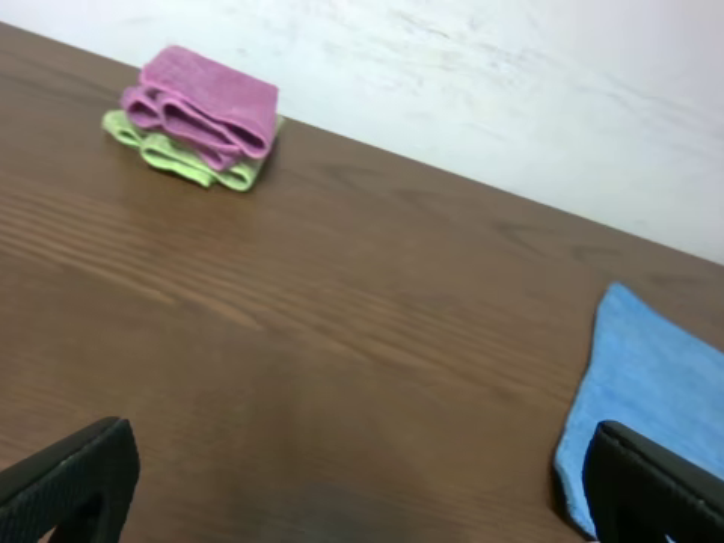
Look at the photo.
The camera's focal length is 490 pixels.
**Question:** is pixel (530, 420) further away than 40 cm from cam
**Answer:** Nope.

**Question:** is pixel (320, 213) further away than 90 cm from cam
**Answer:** Nope.

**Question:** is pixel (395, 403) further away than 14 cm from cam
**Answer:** Yep.

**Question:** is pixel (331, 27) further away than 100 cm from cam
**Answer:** Nope.

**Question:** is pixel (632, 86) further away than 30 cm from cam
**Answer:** Yep.

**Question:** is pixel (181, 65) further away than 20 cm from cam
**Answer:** Yep.

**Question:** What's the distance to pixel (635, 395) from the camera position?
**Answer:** 38.8 cm.

